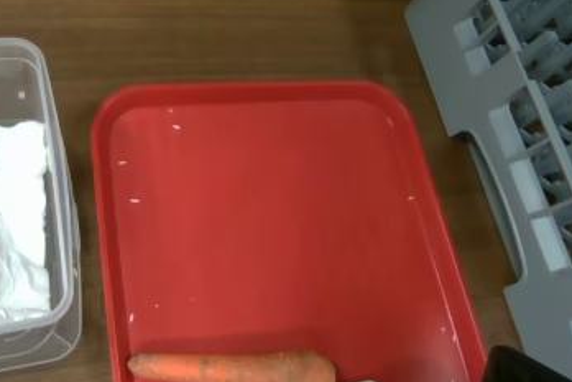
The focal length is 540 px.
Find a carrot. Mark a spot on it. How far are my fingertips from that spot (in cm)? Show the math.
Where the fingertips would meet: at (221, 373), depth ~ 9.5 cm
Carrot: at (288, 377), depth ~ 37.0 cm
Ahead = object depth - fingertip depth = 37.0 - 9.5 = 27.5 cm
Right of the fingertips ~ 4.4 cm
Down from the fingertips ~ 10.0 cm
Straight-line distance = sqrt(ahead**2 + right**2 + down**2) = sqrt(27.5**2 + 4.4**2 + 10.0**2) = 29.6 cm
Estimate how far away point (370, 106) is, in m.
0.52
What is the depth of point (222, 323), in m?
0.41
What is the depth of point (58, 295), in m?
0.38
